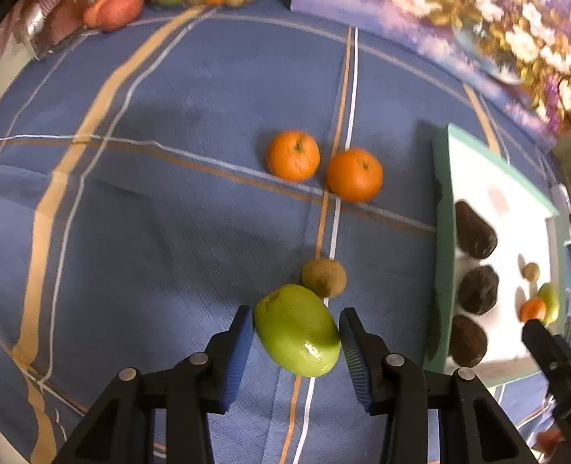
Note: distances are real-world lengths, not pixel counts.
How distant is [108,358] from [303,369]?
130mm

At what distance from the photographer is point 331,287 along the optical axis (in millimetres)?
136

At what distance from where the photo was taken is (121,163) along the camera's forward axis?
15.3cm

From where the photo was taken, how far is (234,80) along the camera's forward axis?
0.185m

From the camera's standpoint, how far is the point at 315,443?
0.120 m

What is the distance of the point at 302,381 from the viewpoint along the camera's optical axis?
0.438 feet

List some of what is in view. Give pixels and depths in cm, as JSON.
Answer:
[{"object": "green mango", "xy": [297, 329], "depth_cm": 10.1}, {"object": "small brown fruit", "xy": [324, 277], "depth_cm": 13.6}]

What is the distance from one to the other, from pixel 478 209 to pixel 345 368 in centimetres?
19.9

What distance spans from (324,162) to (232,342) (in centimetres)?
14.0

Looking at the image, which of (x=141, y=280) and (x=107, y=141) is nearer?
(x=141, y=280)

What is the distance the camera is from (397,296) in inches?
6.22

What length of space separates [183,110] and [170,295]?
14.3cm

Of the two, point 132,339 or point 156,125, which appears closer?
point 132,339

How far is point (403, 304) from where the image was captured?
15.7 cm

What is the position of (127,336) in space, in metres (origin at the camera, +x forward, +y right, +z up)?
(0.124, -0.102, -0.065)

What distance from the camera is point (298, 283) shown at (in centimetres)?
15.0

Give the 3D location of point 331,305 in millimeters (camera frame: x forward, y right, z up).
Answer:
(150, 29, -47)
